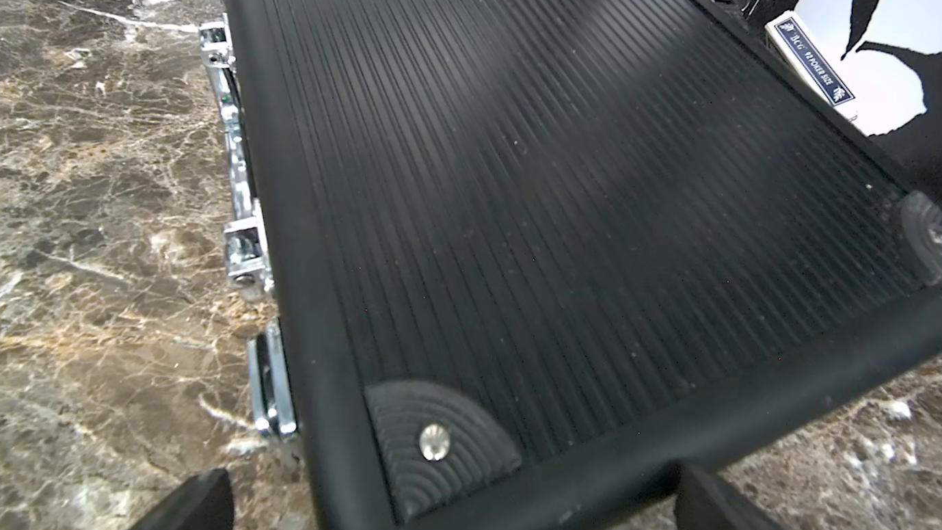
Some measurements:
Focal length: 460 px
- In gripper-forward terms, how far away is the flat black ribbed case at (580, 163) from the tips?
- 75 mm
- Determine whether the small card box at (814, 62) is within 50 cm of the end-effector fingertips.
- Yes
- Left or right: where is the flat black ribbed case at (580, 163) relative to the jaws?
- Right
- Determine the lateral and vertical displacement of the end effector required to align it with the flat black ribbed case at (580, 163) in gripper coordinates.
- 40 mm right, 40 mm up
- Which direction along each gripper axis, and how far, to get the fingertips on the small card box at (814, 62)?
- 231 mm right, 46 mm up, 246 mm forward
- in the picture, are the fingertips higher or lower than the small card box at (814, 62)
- Lower
